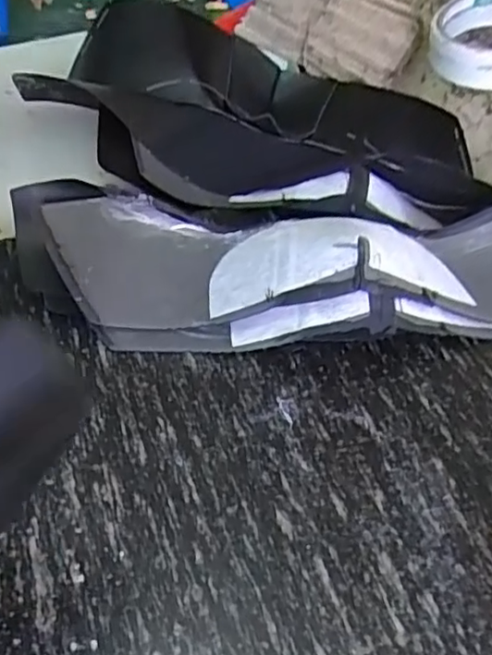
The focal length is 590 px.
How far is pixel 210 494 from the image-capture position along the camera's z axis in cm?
25.6

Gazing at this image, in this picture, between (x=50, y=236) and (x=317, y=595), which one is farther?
(x=50, y=236)

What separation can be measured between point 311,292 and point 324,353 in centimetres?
3.6

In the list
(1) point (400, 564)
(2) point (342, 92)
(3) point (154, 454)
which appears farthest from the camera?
(2) point (342, 92)

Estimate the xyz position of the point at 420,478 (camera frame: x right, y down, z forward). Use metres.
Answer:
(0.082, 0.072, 0.275)

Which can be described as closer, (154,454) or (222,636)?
(222,636)

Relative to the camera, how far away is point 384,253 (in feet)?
1.013

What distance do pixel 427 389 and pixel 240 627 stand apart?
16.1 centimetres

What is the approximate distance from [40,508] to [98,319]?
10.6 centimetres

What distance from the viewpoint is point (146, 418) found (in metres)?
0.282

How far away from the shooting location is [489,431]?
0.980 feet

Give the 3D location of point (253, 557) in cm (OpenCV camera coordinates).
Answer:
(0.4, 9.8, 23.8)

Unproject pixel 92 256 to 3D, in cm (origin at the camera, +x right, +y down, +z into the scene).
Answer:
(-8.2, -3.6, 31.6)

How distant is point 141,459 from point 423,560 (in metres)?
0.132

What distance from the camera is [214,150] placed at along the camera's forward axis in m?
0.457

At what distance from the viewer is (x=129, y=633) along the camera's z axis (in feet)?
0.685

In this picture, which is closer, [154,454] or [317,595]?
[317,595]

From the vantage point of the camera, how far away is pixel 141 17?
44.1 centimetres

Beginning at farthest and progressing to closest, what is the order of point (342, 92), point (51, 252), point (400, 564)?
point (342, 92) → point (51, 252) → point (400, 564)

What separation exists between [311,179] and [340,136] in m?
0.082

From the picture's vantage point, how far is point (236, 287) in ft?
1.060

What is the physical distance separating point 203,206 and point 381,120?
0.517 ft

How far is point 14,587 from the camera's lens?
21.7 centimetres
